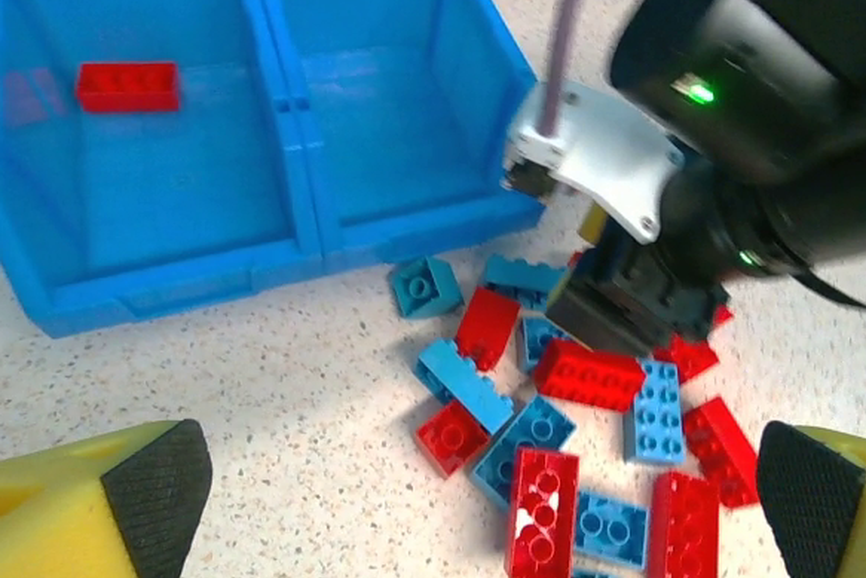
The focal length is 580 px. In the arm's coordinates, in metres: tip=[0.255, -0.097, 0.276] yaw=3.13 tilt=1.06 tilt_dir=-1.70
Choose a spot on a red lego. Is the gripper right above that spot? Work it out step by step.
Red lego: pixel (542, 513)
Spot straight below the gripper: (388, 568)
Error right in the image ≈ 0.076 m
Error up in the image ≈ 0.024 m
Image right, in the arm's axes = (cos(yaw), sin(yaw)) = (cos(3.13), sin(3.13)) = (-1.000, 0.012)
Image up, in the arm's axes = (-sin(yaw), cos(yaw)) = (-0.012, -1.000)
Move = error right × image right + error up × image up = 0.076 × (-1.000, 0.012) + 0.024 × (-0.012, -1.000) = (-0.076, -0.023) m
Target = tip + move = (0.255, -0.097) + (-0.076, -0.023) = (0.179, -0.120) m
Distance to move = √((-0.076)² + (-0.023)²) = 0.079 m
Lined up (within 0.02 m)? 0.079 ≥ 0.02, so no
